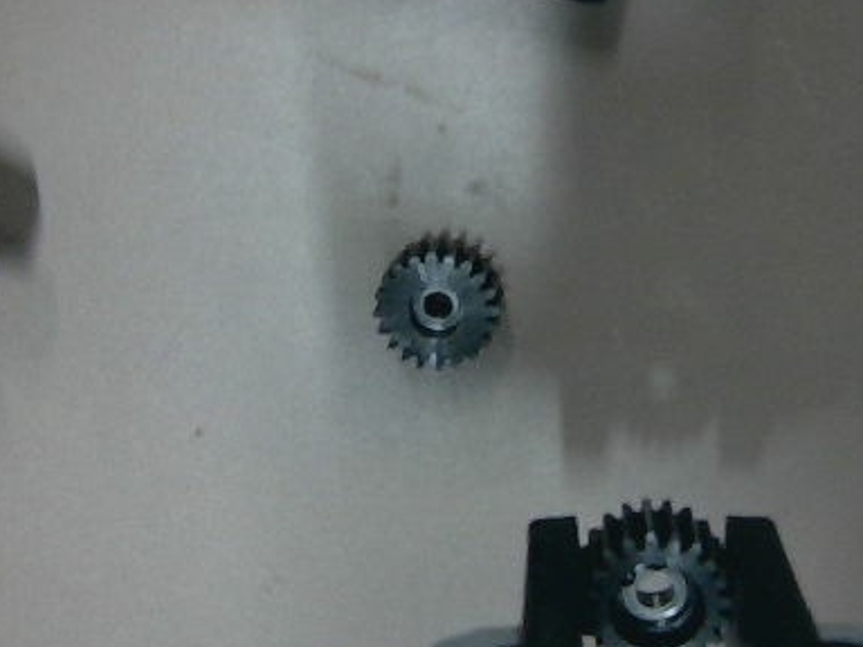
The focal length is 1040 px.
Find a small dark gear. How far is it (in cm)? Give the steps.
Location: (441, 297)
Edges: (411, 357), (468, 242)
Apparent span = sqrt((468 - 411)^2 + (357 - 242)^2) = 128 px
Real span ≈ 2.3 cm
Distance from the camera = focal length * real span / apparent span = 1040 * 2.3 / 128 = 18.7 cm
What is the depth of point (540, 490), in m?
0.195
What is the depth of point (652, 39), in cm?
17.8
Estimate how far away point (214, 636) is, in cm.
20.0
